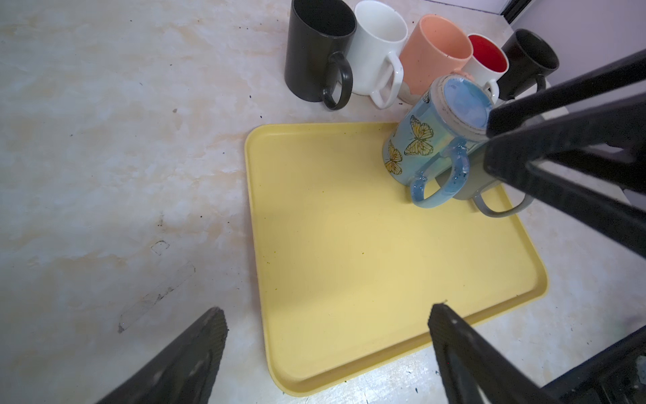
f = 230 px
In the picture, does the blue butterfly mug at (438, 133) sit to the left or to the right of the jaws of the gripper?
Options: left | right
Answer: right
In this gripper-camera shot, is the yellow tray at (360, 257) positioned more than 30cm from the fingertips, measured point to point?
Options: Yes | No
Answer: No
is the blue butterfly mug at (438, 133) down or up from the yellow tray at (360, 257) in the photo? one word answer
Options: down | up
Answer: up
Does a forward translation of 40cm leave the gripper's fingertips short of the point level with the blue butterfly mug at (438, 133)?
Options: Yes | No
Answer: No
